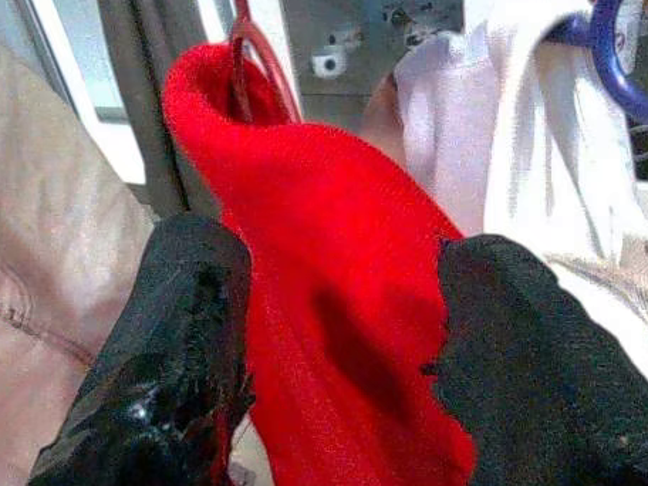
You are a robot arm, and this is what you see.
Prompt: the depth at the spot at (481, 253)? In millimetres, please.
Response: Looking through the camera, the spot at (481, 253) is about 89 millimetres away.

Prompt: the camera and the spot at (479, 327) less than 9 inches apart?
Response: yes

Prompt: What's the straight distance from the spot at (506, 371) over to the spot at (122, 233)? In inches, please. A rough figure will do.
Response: distance from the spot at (506, 371) to the spot at (122, 233) is roughly 19 inches

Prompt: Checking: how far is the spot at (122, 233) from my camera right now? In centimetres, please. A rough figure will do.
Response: The distance from the camera to the spot at (122, 233) is 50 centimetres.

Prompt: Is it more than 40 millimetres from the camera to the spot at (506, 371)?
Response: yes

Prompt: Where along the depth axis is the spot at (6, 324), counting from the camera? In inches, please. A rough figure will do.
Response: The spot at (6, 324) sits 15 inches from the camera.

